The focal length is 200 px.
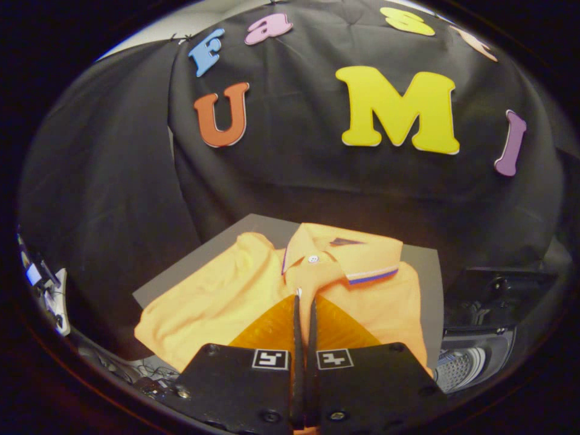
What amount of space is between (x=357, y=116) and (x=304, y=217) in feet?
1.46

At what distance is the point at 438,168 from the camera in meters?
0.44

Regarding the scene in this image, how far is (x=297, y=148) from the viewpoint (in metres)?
0.59

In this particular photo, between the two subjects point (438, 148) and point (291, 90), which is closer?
point (438, 148)

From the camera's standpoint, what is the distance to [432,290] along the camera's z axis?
6.78 inches

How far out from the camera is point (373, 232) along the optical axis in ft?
2.12

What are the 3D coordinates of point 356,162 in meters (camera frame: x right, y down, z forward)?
(0.195, -0.192, 0.539)

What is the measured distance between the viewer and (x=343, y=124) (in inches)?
19.19

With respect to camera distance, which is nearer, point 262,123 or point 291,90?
point 291,90

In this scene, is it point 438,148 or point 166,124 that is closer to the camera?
point 438,148

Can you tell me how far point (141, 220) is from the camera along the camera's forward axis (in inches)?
27.94

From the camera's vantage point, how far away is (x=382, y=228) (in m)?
0.62

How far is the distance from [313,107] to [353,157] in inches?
8.53

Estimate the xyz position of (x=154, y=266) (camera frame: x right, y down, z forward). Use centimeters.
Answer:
(-69.6, 27.4, 77.9)

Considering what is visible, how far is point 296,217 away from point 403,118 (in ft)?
1.80

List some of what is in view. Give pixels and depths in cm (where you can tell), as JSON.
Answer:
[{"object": "drum", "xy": [460, 365]}, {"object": "grey board", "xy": [428, 272], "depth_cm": 20.0}, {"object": "black cloth wall", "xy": [290, 170], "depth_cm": 64.5}]

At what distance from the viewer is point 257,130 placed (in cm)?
61.5

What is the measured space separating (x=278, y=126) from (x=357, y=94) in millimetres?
281
